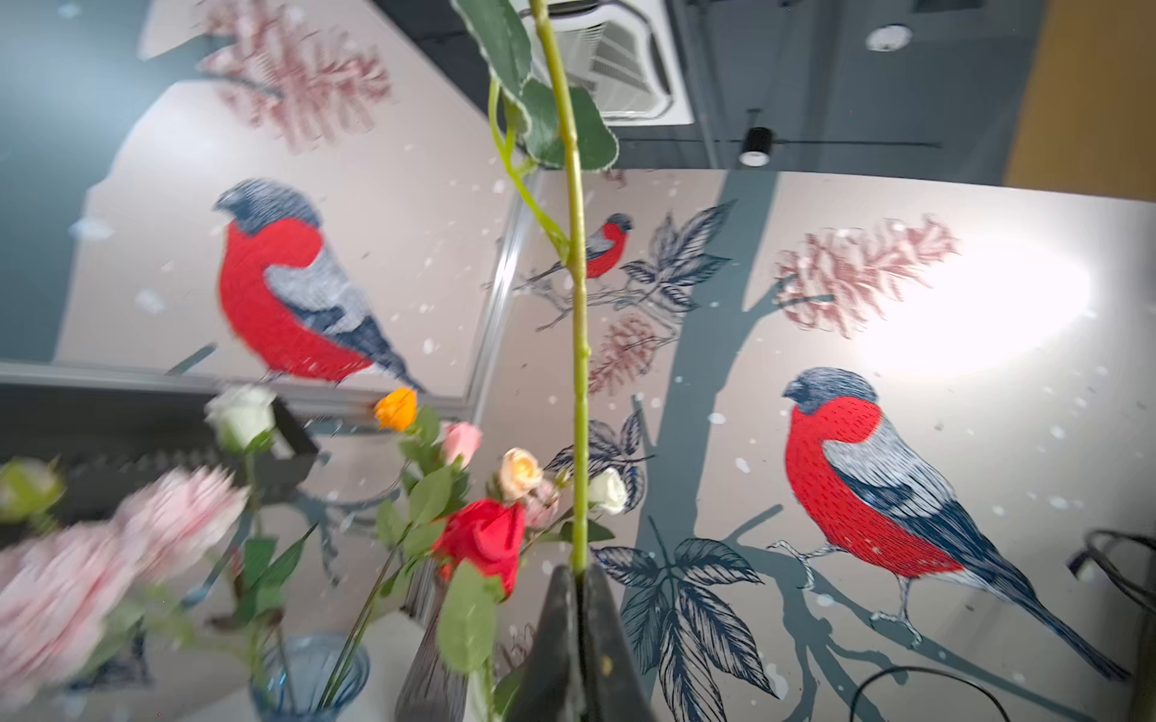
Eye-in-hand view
Provide the 3D position vector of the red rose in the camera's frame, axes x right, y down, z forward, in centimetres.
=> (-5.5, 10.2, 24.5)
Estimate the camera-relative 3D coordinates of the leaf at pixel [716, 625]. Units: centimetres. Axes: x right, y down, z forward.
=> (22.2, 40.2, 63.8)
Find the blue vase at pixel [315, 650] in the camera frame (x right, y down, z forward) and report its coordinates in centimetres.
=> (-27.2, 29.2, 42.4)
